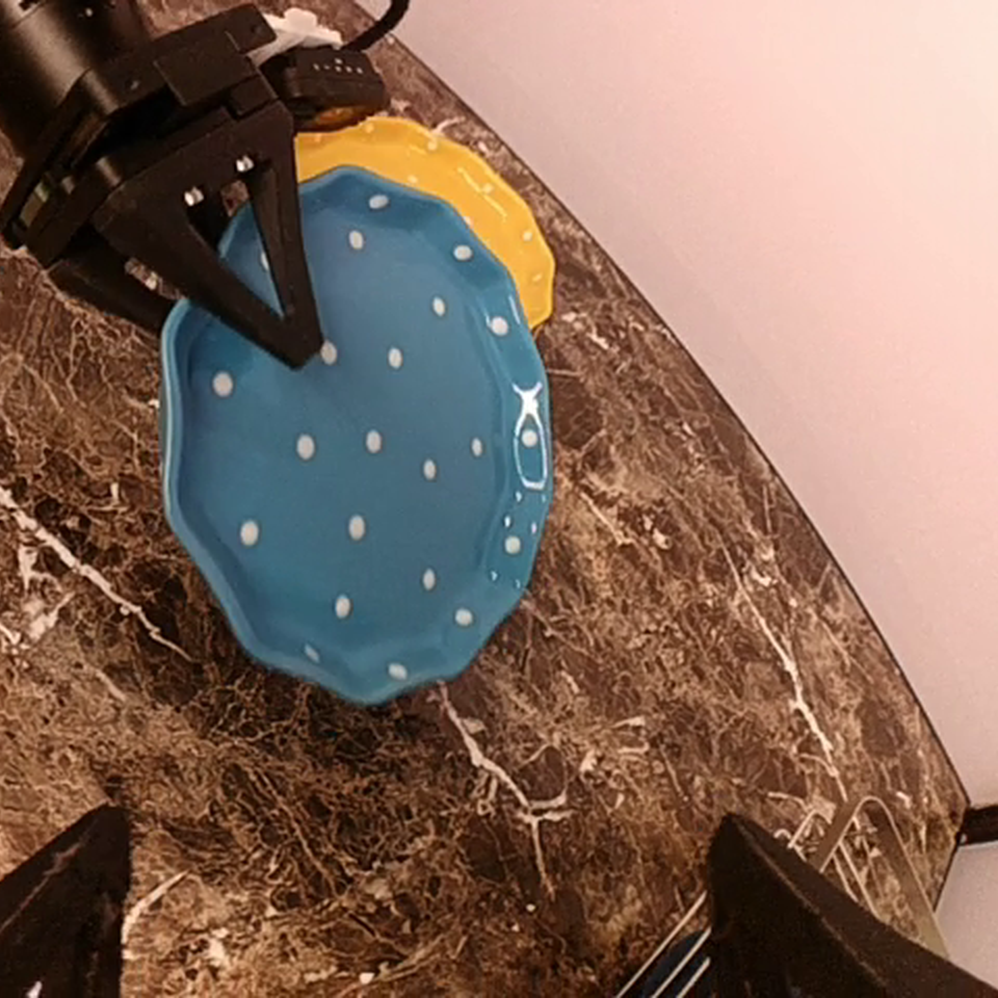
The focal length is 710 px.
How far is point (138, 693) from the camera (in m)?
0.288
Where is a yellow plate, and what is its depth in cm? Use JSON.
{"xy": [416, 156], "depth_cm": 44.0}
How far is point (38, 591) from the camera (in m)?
0.286
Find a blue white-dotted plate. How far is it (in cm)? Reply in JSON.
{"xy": [356, 497], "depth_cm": 26.8}
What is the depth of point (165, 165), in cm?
16.1
